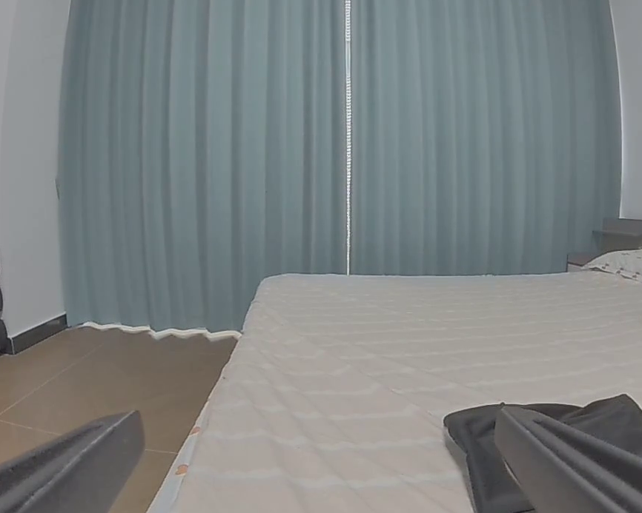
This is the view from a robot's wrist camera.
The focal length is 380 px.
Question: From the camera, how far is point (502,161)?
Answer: Close to 194 cm.

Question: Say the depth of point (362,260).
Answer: The camera is 201 cm from point (362,260).

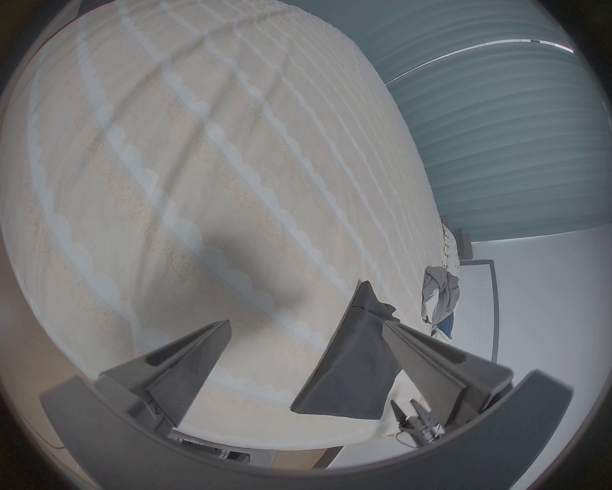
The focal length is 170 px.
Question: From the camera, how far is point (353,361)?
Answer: Close to 20 cm.

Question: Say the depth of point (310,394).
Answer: The camera is 15 cm from point (310,394).

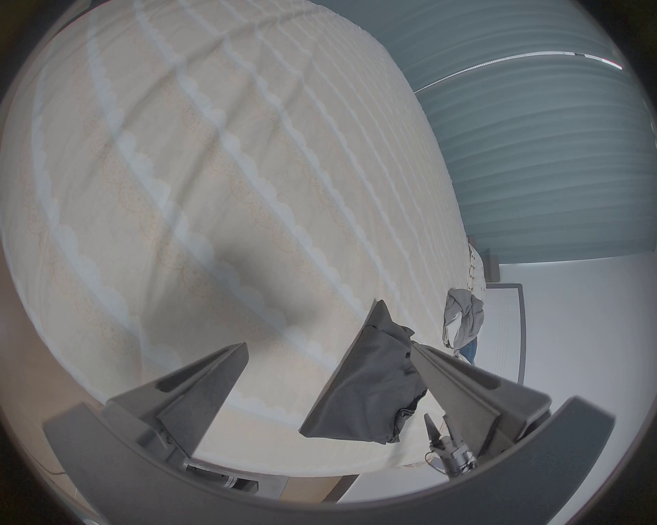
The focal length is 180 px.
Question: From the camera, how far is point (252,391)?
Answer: Close to 13 cm.

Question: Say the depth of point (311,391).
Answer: The camera is 17 cm from point (311,391).

